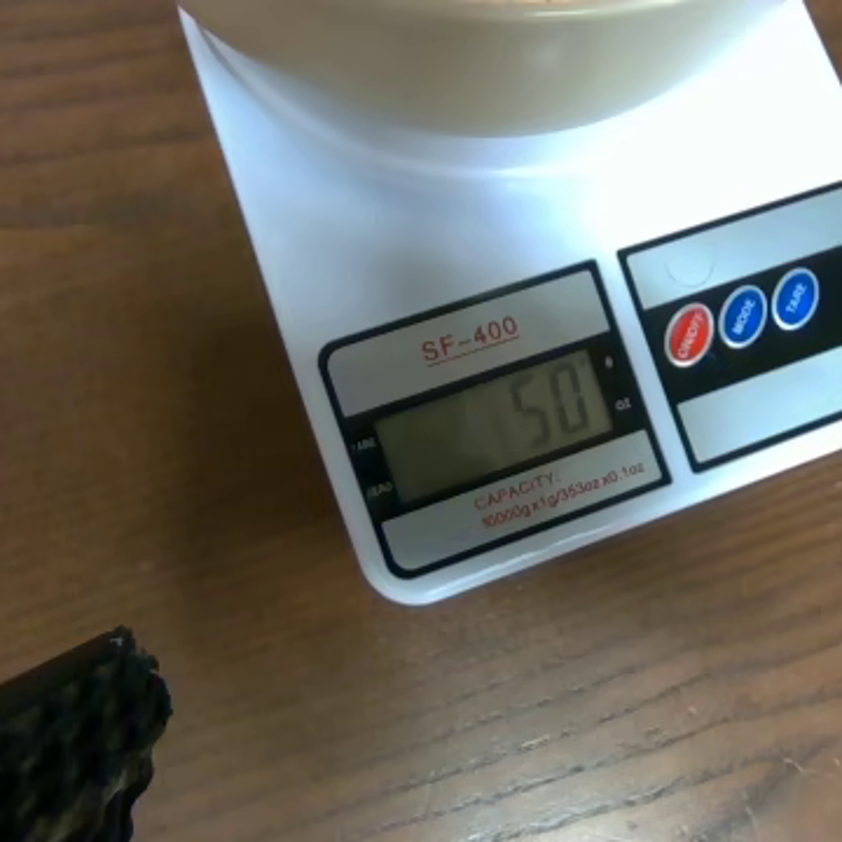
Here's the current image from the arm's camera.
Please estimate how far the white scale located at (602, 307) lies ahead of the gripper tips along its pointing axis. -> 3.9 in
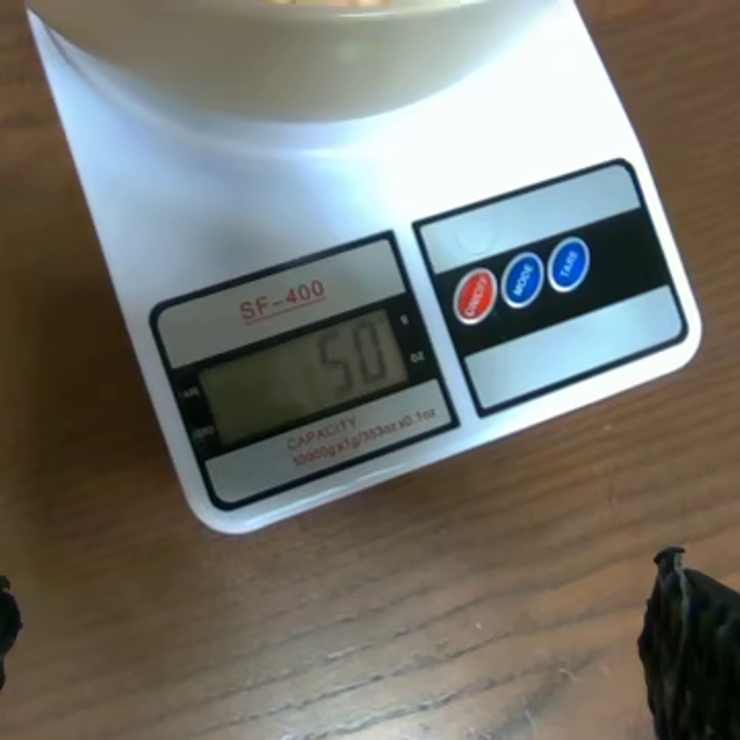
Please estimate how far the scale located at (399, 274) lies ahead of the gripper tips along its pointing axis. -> 3.9 in
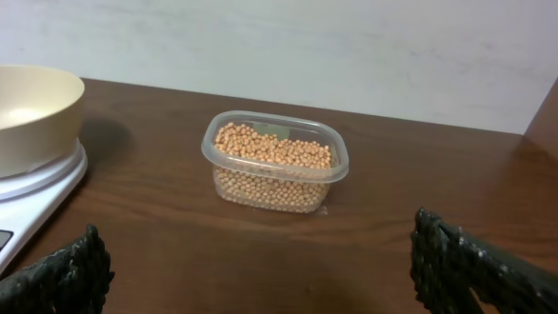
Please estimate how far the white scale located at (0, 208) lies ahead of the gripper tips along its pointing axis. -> 6.2 in
